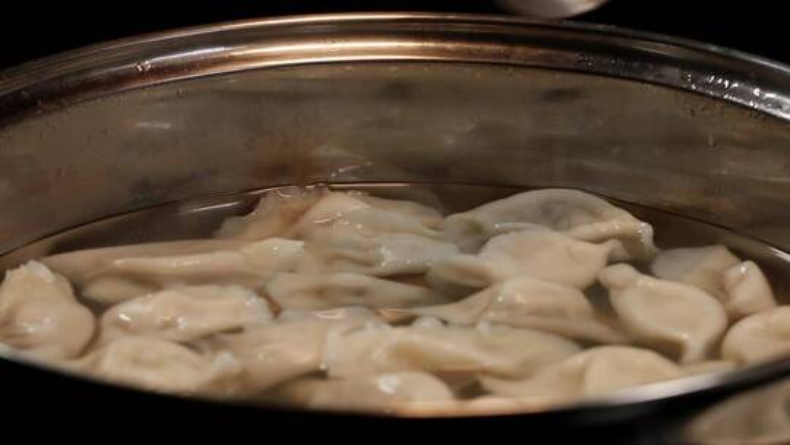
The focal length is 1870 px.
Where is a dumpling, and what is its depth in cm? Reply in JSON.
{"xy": [441, 350], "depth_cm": 55.4}
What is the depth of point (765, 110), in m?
0.647
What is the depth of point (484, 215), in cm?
65.3
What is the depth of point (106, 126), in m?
0.660
